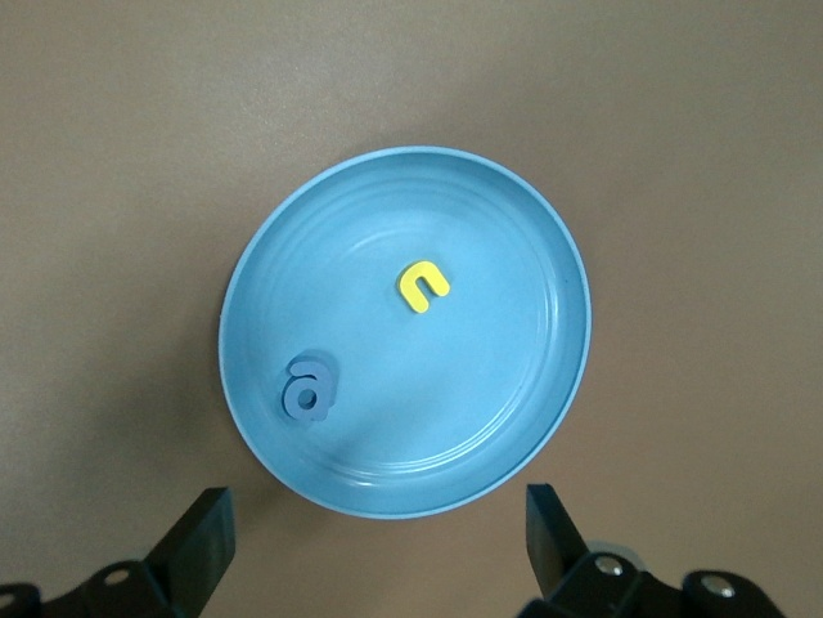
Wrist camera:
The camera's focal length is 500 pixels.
Q: How far do you have to raise or lower the gripper, in its own frame, to point straight at the yellow letter (centimetres)? Roughly is fine. Use signs: + is up.
A: 6
Q: Which way is the blue plate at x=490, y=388, left or right of the gripper jaws?
A: right
Q: Relative to the hand, does the yellow letter fall on the left or right?
A: right
Q: Tool tip moves 5.7 centimeters along its heading. Still short of the blue plate afterwards?
A: yes
